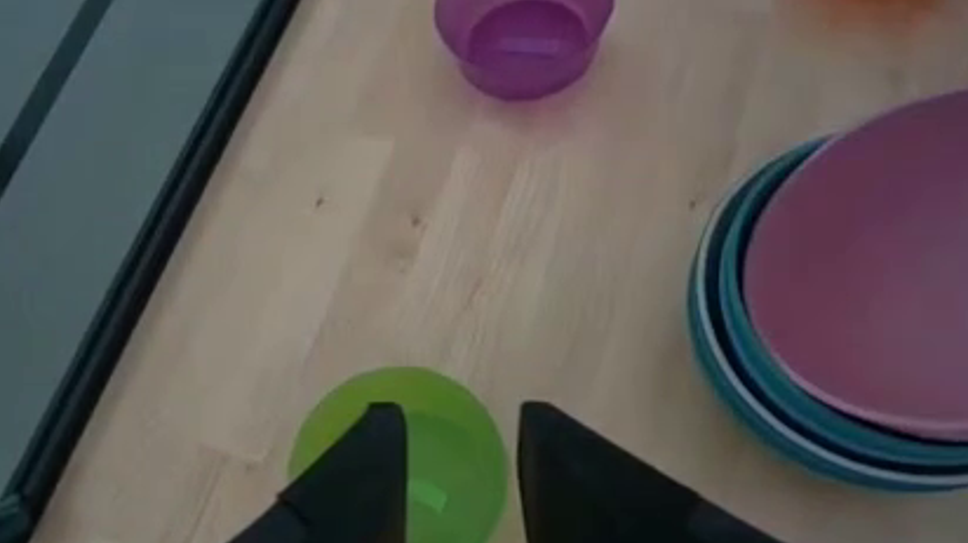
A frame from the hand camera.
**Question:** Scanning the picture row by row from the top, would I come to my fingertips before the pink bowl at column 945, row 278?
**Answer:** Nope.

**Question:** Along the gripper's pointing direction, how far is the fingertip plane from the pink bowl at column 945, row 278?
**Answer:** Estimated 22.0 cm.

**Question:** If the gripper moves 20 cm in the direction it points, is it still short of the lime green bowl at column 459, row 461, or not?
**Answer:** Yep

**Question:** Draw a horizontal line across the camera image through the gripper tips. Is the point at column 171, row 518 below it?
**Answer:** Yep.

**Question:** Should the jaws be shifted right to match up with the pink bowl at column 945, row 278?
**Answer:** Yep

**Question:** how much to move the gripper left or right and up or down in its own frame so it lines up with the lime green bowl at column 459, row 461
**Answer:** Shift 2.2 cm right and 17.8 cm down.

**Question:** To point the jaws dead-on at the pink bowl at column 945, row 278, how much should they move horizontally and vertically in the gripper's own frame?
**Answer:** It's 22.8 cm right and 4.5 cm down.

